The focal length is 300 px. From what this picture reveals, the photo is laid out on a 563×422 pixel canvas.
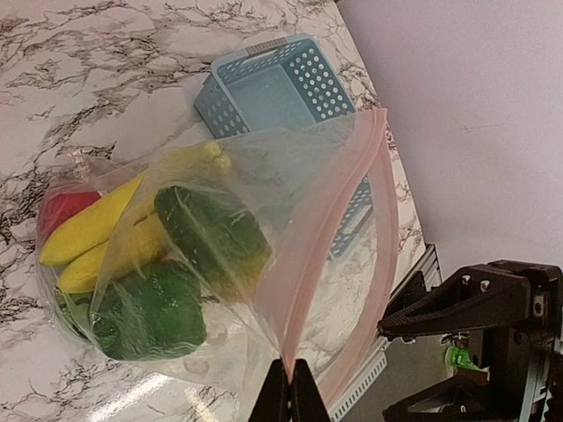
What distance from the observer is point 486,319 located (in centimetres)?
11.6

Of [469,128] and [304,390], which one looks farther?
[469,128]

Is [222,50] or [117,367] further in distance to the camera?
[222,50]

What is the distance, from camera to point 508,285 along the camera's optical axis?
11.3cm

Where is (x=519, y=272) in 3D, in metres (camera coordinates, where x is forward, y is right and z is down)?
(0.129, 0.129, 0.031)

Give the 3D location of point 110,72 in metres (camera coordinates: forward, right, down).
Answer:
(0.294, -0.219, -0.179)

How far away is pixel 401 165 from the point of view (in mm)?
692

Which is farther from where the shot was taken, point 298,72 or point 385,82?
point 385,82

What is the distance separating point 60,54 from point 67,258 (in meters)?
0.259

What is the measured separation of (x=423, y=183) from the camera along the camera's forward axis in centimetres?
70.1

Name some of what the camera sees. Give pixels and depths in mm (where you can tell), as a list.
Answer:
- pink zipper (326, 206)
- yellow banana (92, 236): 200 mm
- dark green melon (211, 230)
- red apple (62, 209)
- green pepper (145, 309): 177 mm

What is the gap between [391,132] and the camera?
707 millimetres

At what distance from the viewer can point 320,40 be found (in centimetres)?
55.4

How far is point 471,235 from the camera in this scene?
653 mm

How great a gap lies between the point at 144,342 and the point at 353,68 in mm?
663

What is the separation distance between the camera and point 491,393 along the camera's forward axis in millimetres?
136

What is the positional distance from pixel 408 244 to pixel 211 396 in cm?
53.6

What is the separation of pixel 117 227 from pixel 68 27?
295 millimetres
